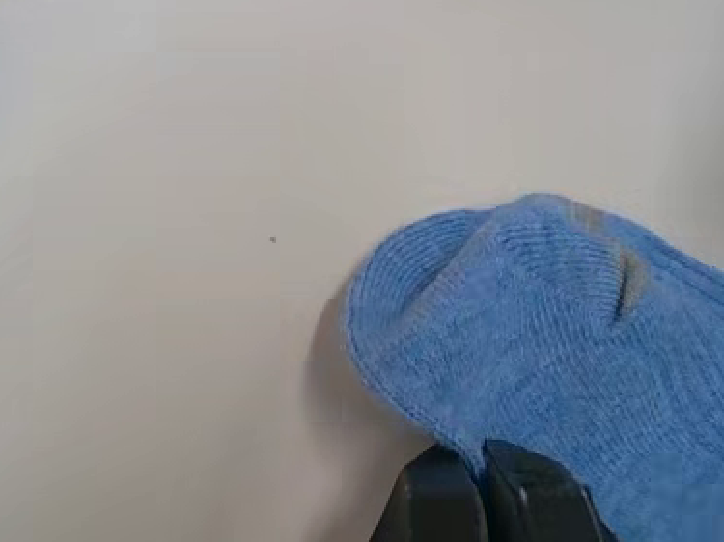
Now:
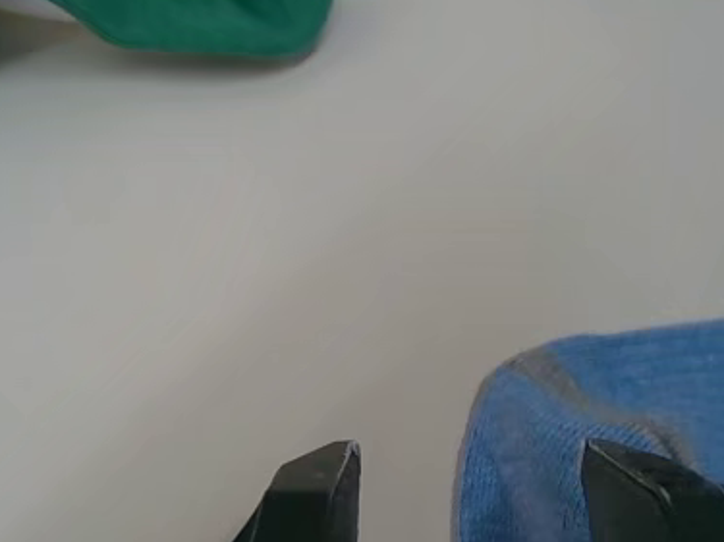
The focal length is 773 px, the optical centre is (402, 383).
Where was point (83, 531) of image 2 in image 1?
out of view
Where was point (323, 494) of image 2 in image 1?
on the gripper
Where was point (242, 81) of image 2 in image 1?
out of view
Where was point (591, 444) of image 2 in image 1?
on the gripper
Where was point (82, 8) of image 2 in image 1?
out of view
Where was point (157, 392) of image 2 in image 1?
out of view
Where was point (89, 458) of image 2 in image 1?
out of view
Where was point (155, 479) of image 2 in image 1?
out of view
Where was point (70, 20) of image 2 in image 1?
out of view
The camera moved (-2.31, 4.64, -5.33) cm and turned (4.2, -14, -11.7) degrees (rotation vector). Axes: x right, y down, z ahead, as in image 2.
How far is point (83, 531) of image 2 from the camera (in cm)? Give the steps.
Same point in image 1: out of view, so can't triangulate
Depth by eye ≈ 11.9 cm
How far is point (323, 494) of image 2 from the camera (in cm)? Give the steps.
Same point in image 1: it moves with the camera, so can't triangulate
Depth by eye ≈ 7.6 cm
